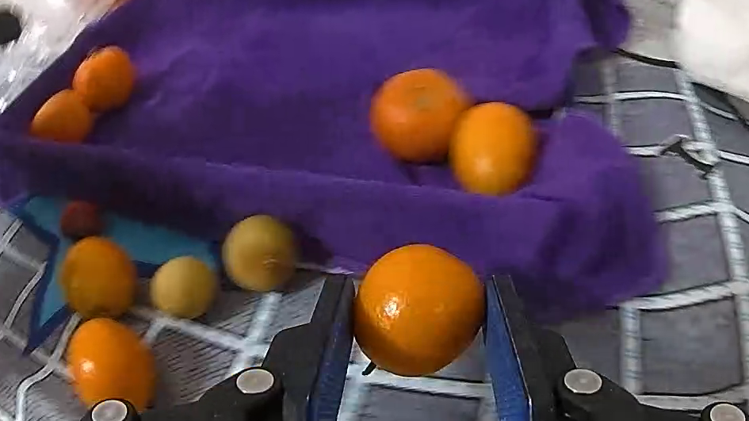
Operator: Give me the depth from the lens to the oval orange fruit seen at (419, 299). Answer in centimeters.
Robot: I'd estimate 10.5 cm.
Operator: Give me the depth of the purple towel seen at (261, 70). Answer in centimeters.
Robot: I'd estimate 28.3 cm.
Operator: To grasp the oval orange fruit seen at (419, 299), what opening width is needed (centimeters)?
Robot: roughly 2.9 cm
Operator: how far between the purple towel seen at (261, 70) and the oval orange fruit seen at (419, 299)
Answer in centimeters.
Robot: Looks like 22.0 cm.
